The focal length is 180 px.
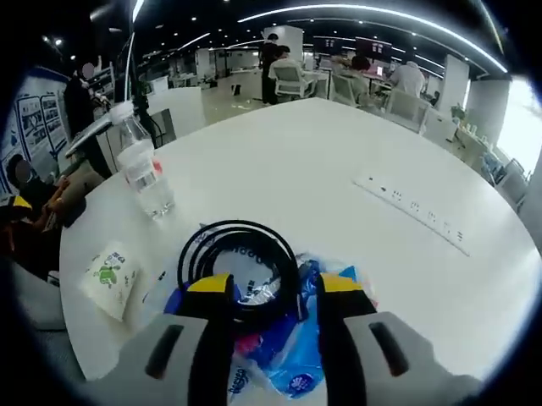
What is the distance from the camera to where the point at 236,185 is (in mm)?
291

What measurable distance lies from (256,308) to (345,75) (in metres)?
2.247

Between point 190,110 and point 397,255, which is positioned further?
point 190,110

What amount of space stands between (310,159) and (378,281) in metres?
0.261

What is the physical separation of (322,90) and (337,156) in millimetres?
3122

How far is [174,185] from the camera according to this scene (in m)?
0.294

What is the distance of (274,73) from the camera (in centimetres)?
225.6

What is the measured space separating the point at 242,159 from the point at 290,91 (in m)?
2.612

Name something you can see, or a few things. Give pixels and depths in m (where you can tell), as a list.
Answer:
- round white table [339, 161]: 0.350 m
- paper cup [106, 275]
- black cable coil [237, 254]
- white power strip [415, 216]: 0.236 m
- clear water bottle [144, 173]

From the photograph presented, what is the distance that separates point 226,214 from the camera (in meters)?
0.245

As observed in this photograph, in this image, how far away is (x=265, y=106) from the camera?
328.4 centimetres

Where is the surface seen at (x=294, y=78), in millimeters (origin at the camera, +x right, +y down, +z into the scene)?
(306, -1828, 2226)

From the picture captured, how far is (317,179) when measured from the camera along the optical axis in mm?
303

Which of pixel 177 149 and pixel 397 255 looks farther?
pixel 177 149

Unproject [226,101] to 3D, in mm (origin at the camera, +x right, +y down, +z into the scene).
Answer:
(-1163, -2397, 3802)

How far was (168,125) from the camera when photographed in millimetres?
1529

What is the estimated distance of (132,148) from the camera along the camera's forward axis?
0.157 meters

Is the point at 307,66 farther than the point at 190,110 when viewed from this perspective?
Yes
